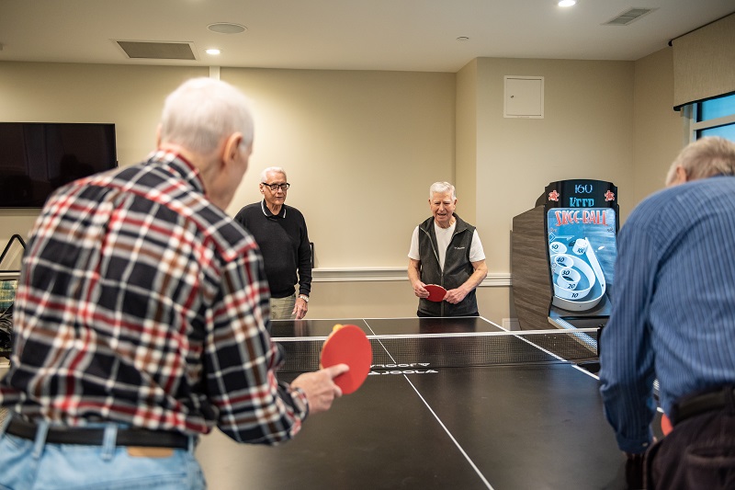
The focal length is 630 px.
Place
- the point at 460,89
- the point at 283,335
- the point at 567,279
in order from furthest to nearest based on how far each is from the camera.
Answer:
1. the point at 460,89
2. the point at 567,279
3. the point at 283,335

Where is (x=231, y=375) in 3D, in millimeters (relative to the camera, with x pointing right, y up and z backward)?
(-229, -221, -1062)

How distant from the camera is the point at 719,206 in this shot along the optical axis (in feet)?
4.24

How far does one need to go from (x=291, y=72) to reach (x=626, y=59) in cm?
329

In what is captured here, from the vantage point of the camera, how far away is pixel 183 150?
1.12 meters

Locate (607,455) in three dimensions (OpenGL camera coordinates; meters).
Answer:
(0.66, -0.58, -1.72)

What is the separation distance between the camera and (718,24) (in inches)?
192

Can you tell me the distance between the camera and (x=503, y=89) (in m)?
5.93

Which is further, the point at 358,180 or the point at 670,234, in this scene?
the point at 358,180

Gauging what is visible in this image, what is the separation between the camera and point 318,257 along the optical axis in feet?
21.0

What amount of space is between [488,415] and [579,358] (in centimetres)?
91

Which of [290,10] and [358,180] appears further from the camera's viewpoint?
[358,180]

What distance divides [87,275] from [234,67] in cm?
558

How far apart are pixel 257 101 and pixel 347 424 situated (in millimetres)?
4808

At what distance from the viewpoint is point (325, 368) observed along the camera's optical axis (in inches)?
59.0

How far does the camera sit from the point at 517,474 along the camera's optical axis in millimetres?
1607

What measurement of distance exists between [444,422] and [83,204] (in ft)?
4.35

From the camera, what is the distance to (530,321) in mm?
5719

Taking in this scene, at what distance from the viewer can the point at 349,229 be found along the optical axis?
21.1 feet

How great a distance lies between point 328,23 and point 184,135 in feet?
13.2

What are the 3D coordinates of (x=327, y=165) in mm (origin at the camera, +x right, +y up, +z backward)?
(-406, 812, -6379)

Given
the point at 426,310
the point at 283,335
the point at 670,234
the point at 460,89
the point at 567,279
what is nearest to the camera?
the point at 670,234
